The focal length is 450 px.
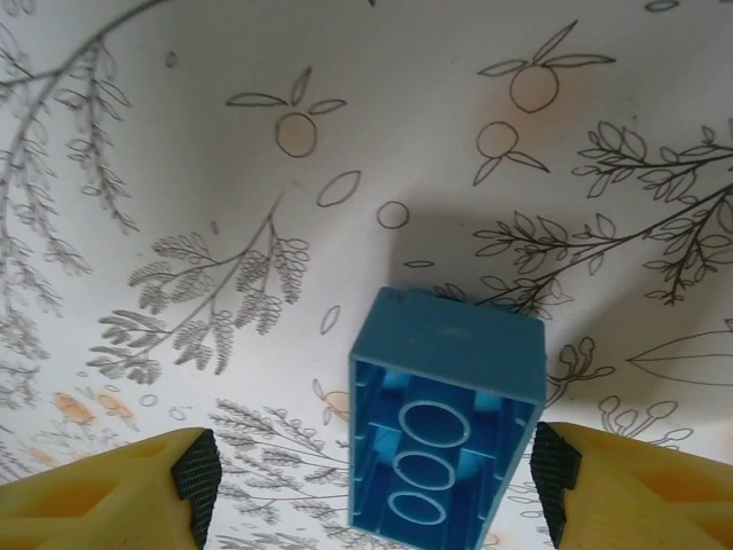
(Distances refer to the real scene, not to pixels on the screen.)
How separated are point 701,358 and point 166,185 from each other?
111 millimetres

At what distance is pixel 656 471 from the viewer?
0.070 metres

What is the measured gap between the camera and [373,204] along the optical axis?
0.274 feet

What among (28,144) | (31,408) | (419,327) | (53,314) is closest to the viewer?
(419,327)

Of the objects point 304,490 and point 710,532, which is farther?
point 304,490

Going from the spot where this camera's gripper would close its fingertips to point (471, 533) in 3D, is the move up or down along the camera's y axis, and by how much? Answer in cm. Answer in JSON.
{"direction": "down", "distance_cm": 2.4}

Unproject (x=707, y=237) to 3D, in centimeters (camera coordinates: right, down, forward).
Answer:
(5.3, -0.6, 6.9)

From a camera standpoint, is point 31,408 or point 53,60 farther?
point 31,408

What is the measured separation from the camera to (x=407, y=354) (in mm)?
75

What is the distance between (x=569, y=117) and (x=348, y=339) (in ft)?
0.217

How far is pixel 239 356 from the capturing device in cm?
12.4

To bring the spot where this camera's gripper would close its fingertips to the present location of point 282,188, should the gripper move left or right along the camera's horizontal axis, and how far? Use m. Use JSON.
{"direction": "left", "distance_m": 0.018}

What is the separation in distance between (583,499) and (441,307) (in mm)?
40

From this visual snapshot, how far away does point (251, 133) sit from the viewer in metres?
0.082

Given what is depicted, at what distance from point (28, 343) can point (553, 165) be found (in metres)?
0.178

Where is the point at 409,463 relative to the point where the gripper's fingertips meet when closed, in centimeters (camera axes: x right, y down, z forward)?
(0.7, 0.5, 0.3)

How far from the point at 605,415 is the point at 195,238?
10.0 cm

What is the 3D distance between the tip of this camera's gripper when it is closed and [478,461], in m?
0.024

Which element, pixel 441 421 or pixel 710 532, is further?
pixel 441 421

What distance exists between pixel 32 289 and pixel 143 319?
0.041 metres

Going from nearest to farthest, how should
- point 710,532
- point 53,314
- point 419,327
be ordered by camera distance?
point 710,532 → point 419,327 → point 53,314

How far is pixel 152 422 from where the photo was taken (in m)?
0.164

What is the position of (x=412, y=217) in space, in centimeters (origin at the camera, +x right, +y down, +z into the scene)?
(0.8, -1.1, 8.3)

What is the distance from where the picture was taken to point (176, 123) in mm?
86

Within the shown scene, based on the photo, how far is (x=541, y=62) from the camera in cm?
6.2

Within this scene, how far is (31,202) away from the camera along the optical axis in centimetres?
11.2

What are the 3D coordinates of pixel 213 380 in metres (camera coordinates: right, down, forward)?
(-0.047, 0.032, 0.135)
